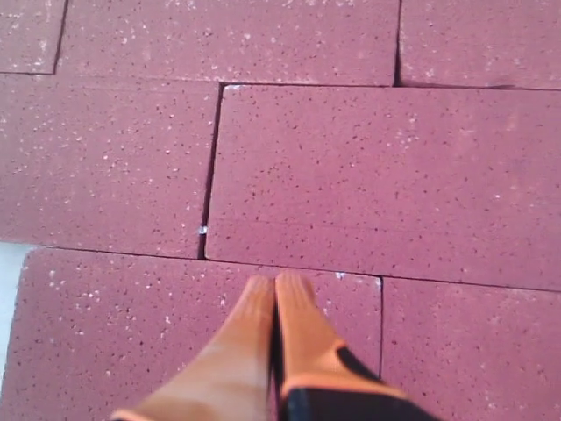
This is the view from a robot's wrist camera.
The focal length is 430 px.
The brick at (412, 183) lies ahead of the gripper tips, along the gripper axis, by 5.9 inches.
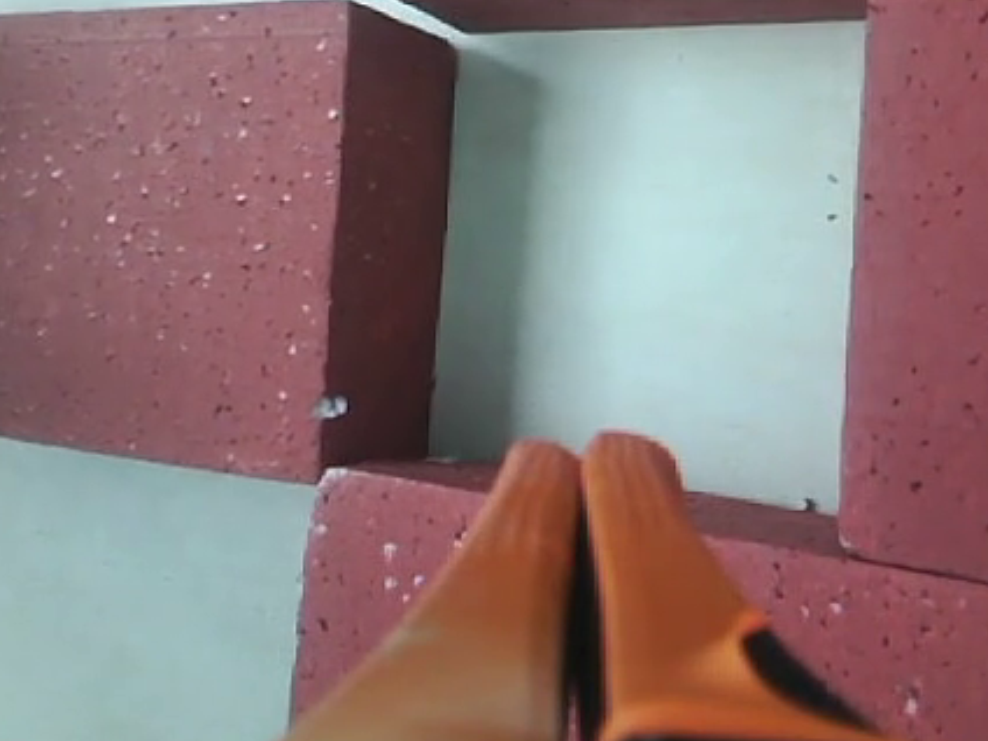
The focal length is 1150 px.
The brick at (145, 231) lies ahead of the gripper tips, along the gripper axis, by 7.4 inches.
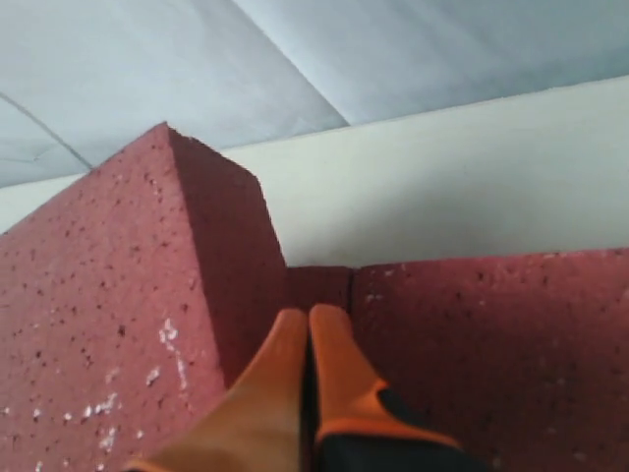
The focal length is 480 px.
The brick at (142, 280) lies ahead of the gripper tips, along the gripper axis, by 0.5 inches.
